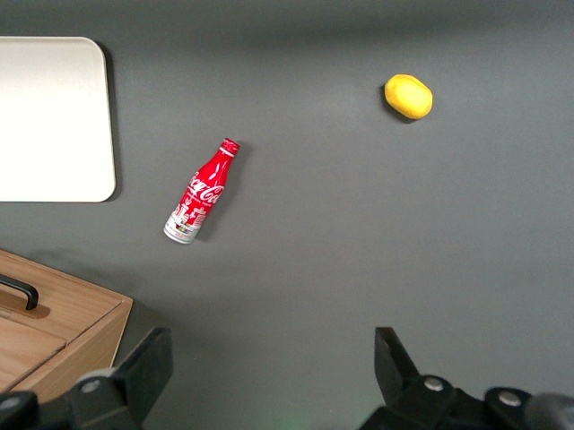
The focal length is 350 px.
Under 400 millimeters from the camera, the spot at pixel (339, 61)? no
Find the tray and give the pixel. (48, 117)
